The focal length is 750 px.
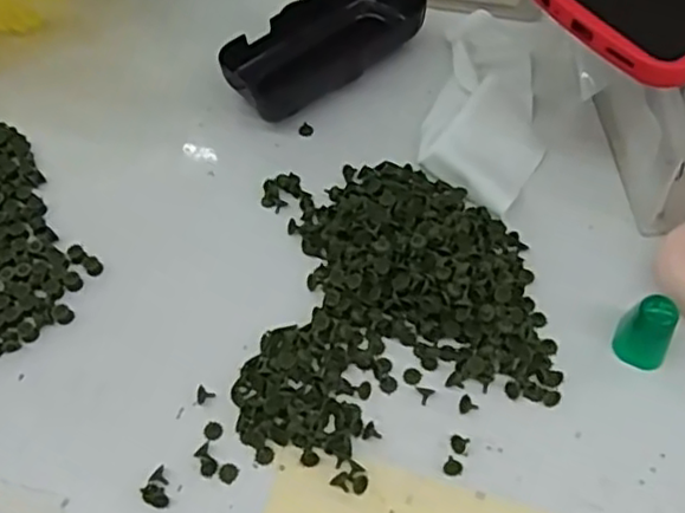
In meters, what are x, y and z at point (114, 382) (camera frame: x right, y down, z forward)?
(-0.093, 0.051, 0.308)

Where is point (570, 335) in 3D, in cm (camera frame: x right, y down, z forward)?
(9.4, 3.2, 31.3)

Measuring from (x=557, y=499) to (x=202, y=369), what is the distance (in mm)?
145

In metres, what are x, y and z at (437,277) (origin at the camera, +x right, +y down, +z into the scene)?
(0.039, 0.008, 0.308)

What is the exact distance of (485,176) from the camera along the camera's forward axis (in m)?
0.35

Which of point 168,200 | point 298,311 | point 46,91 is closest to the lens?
point 298,311

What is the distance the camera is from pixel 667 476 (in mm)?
279

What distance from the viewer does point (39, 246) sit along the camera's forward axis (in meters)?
0.34

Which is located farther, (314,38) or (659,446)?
(314,38)

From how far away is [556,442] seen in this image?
289mm

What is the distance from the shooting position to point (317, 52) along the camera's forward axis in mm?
398

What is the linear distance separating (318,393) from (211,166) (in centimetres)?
13.3

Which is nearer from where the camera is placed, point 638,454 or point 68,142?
point 638,454

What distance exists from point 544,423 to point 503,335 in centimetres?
3.7

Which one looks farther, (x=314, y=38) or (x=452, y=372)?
(x=314, y=38)

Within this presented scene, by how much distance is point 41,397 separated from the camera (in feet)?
1.01

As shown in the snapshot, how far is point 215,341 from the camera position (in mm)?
316

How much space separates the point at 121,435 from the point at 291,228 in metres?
0.12

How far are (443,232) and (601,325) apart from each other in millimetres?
76

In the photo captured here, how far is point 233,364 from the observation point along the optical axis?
30.9 centimetres

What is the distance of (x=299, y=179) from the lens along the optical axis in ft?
1.18

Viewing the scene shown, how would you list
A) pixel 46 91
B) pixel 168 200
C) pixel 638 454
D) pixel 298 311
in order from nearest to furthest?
pixel 638 454 < pixel 298 311 < pixel 168 200 < pixel 46 91

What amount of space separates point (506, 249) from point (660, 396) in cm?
8.5
